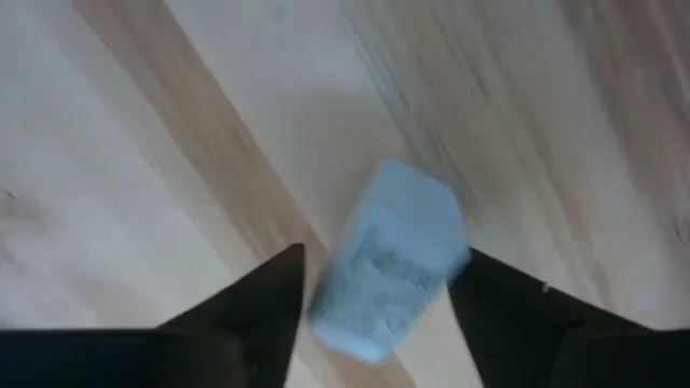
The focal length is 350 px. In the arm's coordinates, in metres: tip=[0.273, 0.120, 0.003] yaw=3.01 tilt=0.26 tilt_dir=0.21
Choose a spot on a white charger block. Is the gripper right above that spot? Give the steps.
White charger block: at (401, 252)
Going straight down, the gripper lands at: (379, 258)
Offset right in the picture ≈ 0.007 m
Offset up in the picture ≈ 0.014 m
Picture right, in the arm's axes = (cos(yaw), sin(yaw)) = (cos(3.01), sin(3.01)) = (-0.991, 0.131)
Picture up, in the arm's axes = (-sin(yaw), cos(yaw)) = (-0.131, -0.991)
Move = offset right × picture right + offset up × picture up = 0.007 × (-0.991, 0.131) + 0.014 × (-0.131, -0.991) = (-0.009, -0.013) m
Target = tip + move = (0.273, 0.120) + (-0.009, -0.013) = (0.264, 0.107) m
Length of the move = √((-0.009)² + (-0.013)²) = 0.016 m
Lined up (within 0.02 m)? 0.016 < 0.02, so yes
